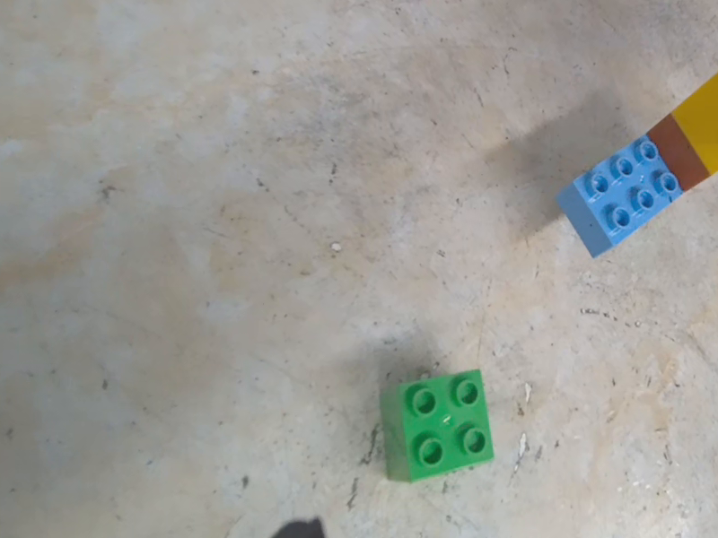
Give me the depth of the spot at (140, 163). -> Estimated at 0.271 meters.
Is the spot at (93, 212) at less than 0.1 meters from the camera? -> No
